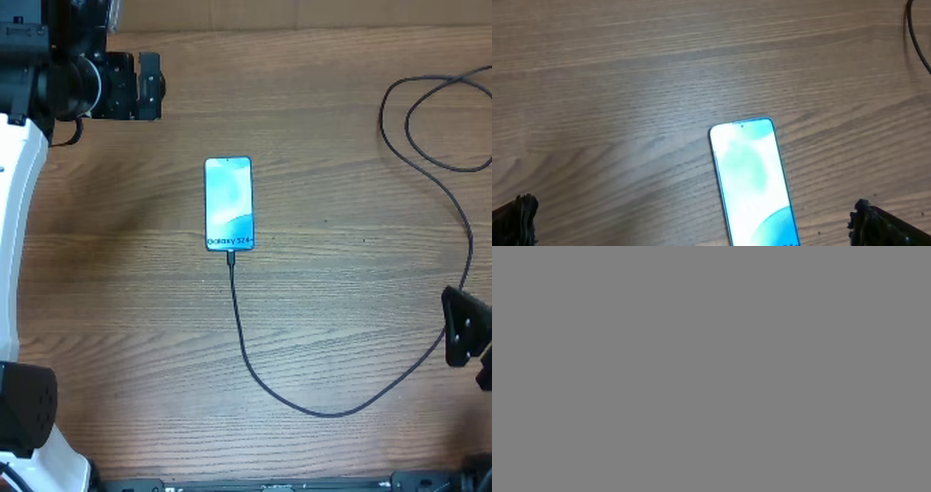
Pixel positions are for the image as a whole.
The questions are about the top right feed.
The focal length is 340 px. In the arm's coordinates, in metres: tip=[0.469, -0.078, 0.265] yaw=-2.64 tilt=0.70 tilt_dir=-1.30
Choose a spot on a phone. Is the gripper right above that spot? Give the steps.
Phone: at (755, 194)
Spot straight below the gripper: (646, 187)
Gap right in the picture ≈ 0.115 m
Gap up in the picture ≈ -0.006 m
Picture right, in the arm's axes = (cos(yaw), sin(yaw)) = (cos(-2.64), sin(-2.64)) = (-0.877, -0.481)
Picture up, in the arm's axes = (-sin(yaw), cos(yaw)) = (0.481, -0.877)
Move = gap right · picture right + gap up · picture up = 0.115 · (-0.877, -0.481) + (-0.006) · (0.481, -0.877) = (-0.104, -0.050) m
New position = tip + move = (0.469, -0.078) + (-0.104, -0.050) = (0.365, -0.128) m
Length of the move = √((-0.104)² + (-0.050)²) = 0.115 m
Lined up (within 0.02 m)? 0.115 ≥ 0.02, so no
